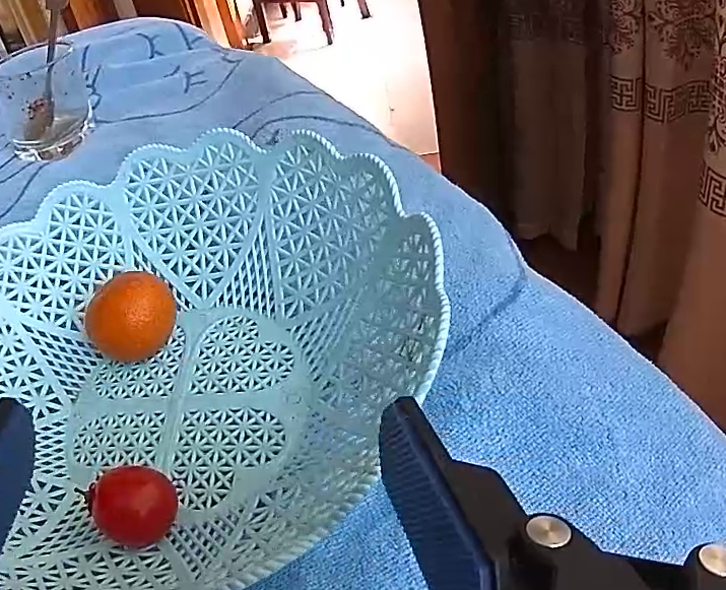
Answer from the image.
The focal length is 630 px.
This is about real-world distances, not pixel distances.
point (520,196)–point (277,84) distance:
90.1 centimetres.
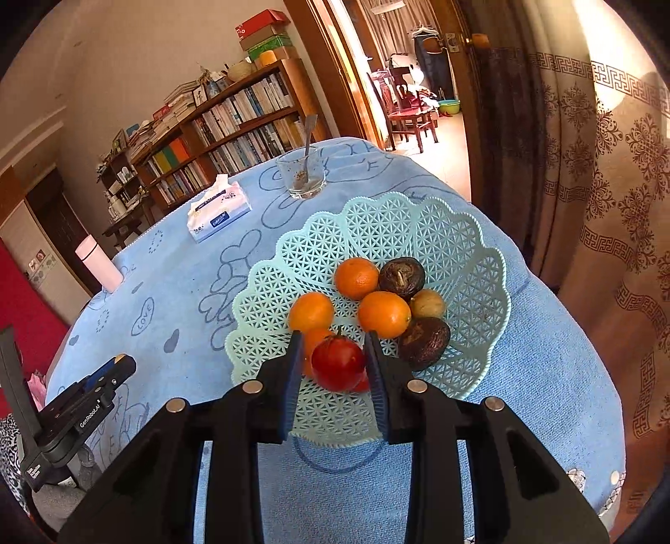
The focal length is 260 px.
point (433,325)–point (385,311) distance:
3.6 centimetres.
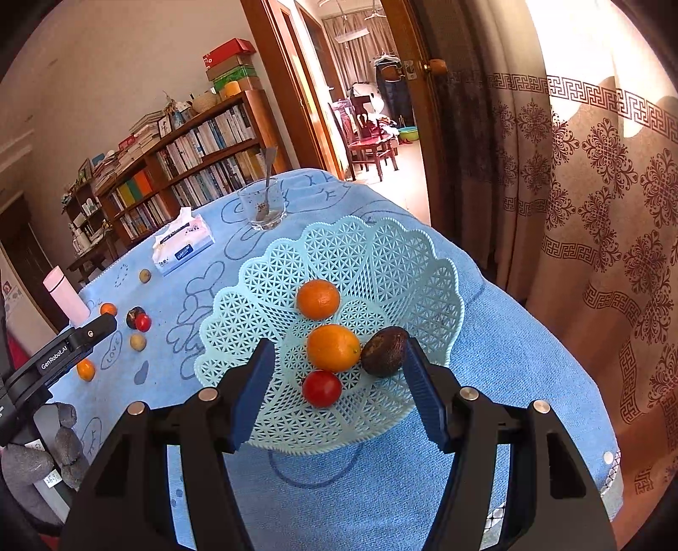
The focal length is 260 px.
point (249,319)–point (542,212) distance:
87.8 centimetres.
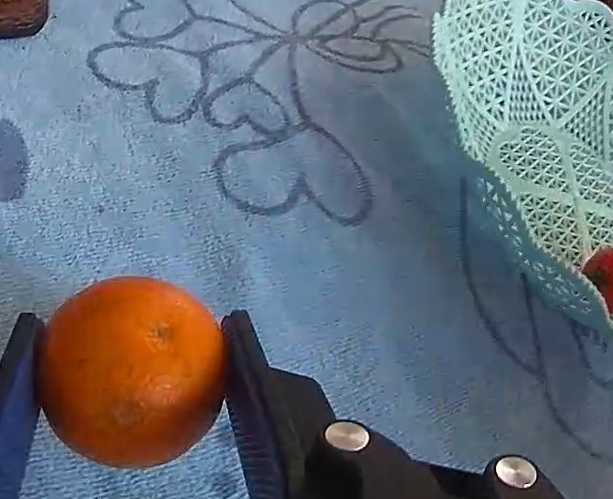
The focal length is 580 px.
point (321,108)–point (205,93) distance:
5.1 centimetres.
